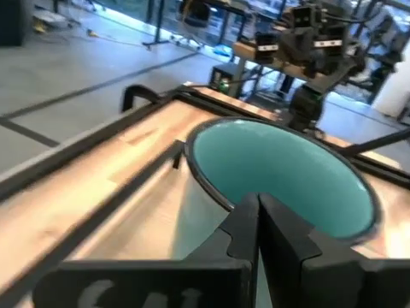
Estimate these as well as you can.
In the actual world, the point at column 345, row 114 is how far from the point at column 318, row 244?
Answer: They're about 3.99 m apart.
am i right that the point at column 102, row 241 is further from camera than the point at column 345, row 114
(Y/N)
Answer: N
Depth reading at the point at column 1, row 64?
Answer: Approximately 2.46 m.
